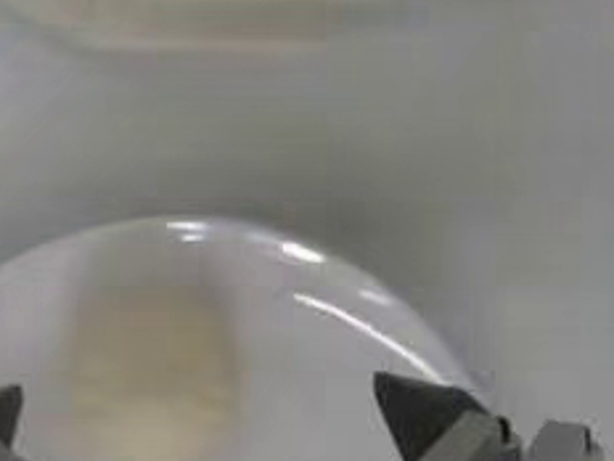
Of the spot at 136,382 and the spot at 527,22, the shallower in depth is the spot at 136,382.
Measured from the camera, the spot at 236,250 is 0.398 metres away.
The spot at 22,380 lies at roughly 0.376 metres from the camera.
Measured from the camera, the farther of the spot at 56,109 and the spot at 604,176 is the spot at 604,176.
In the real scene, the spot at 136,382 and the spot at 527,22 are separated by 0.274 metres, point to point.
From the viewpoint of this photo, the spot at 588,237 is 0.470 metres away.
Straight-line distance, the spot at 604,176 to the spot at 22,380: 0.309 metres.
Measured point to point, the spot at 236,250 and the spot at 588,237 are 0.187 metres apart.
